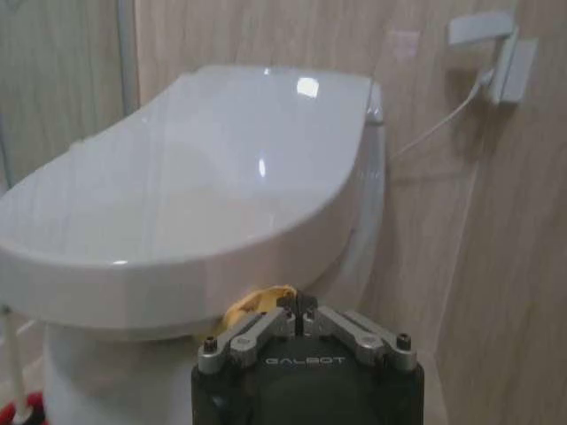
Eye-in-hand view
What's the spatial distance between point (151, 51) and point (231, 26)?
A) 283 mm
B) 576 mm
A) 283 mm
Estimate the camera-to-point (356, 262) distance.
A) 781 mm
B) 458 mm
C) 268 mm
B) 458 mm
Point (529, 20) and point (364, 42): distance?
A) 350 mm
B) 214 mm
A) 350 mm
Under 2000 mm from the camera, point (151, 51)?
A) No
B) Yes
B) Yes
